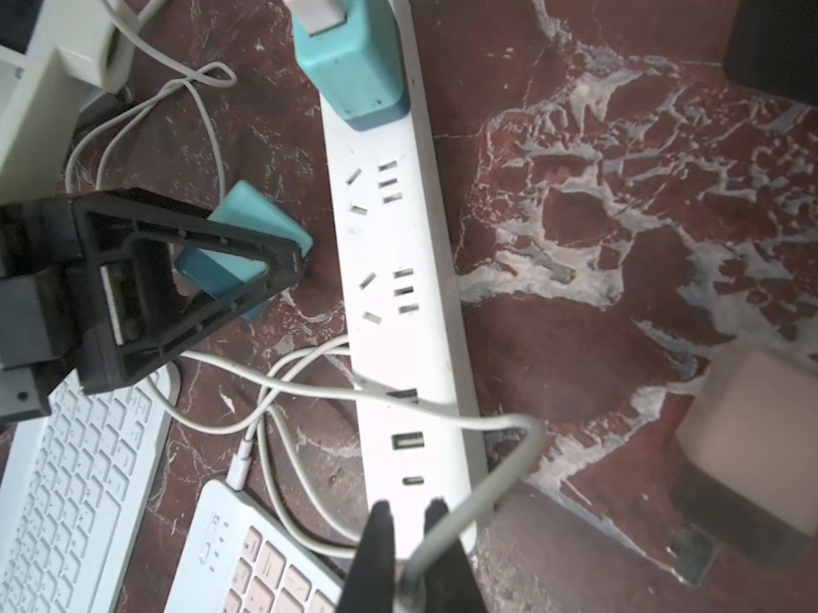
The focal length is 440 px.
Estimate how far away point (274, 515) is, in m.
0.218
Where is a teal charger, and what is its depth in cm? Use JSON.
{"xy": [351, 61], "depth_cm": 13.6}
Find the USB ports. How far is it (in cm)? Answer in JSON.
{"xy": [408, 440], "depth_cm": 15.9}
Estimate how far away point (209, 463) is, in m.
0.242
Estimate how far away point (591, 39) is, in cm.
16.8
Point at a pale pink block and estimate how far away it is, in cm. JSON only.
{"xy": [769, 442], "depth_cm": 10.2}
